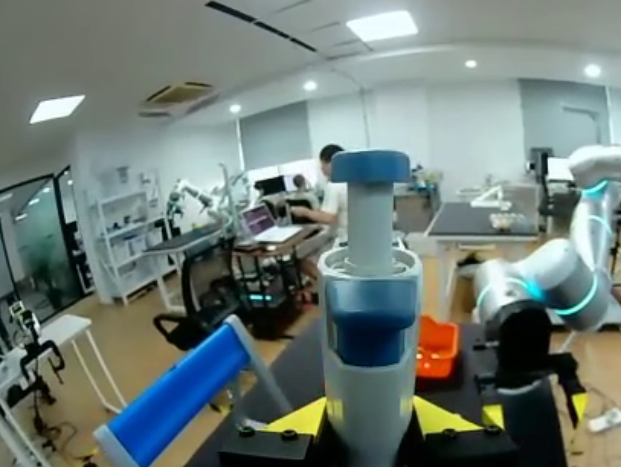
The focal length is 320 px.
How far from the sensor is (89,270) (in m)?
4.776

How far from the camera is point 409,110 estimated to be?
4934 mm

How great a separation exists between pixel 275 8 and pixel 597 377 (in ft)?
11.386

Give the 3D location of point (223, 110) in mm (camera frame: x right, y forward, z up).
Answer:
(-1591, 5348, 2192)

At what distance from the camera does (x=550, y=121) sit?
13.244ft

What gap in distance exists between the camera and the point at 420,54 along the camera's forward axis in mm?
3413

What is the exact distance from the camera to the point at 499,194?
8.432 feet

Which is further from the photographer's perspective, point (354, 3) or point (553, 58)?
point (553, 58)

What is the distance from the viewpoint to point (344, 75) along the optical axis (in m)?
4.338

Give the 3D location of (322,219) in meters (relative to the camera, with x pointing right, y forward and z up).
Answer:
(0.103, 2.788, 0.124)

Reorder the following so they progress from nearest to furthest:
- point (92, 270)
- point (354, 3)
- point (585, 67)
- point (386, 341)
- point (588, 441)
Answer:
point (386, 341), point (588, 441), point (354, 3), point (585, 67), point (92, 270)

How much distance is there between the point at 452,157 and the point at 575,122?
7.703 ft

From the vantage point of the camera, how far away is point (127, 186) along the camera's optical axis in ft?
14.391

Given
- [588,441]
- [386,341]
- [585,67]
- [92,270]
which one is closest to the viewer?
[386,341]

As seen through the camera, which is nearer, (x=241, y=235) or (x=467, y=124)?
(x=241, y=235)

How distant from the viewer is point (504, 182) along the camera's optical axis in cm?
454.0

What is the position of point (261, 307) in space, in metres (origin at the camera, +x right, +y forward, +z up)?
(-0.420, 2.666, -0.611)

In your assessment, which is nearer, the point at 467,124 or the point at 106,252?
the point at 106,252

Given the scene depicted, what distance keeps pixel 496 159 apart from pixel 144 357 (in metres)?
5.485

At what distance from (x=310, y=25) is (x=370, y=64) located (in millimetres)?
1477

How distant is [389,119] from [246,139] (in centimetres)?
303.3

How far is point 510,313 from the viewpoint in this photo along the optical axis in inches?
12.73

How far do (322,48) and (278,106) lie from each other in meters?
2.720
